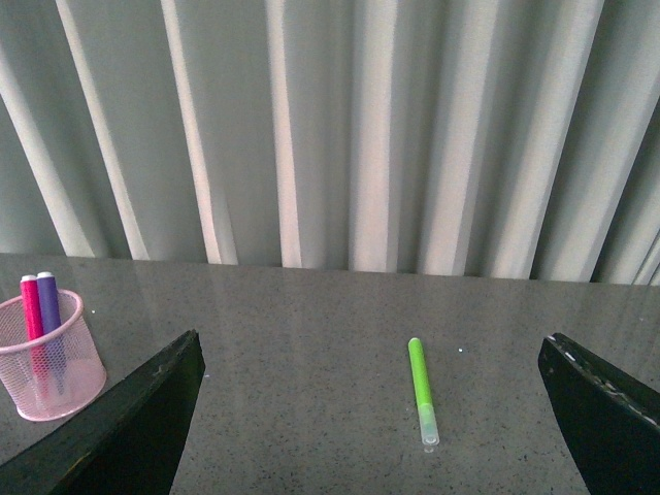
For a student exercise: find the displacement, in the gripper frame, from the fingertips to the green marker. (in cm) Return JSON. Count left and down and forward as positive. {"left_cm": -8.6, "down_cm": 26.4, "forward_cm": 23.3}
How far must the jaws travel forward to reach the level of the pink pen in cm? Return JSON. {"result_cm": 24.8}
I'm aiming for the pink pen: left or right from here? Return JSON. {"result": "left"}
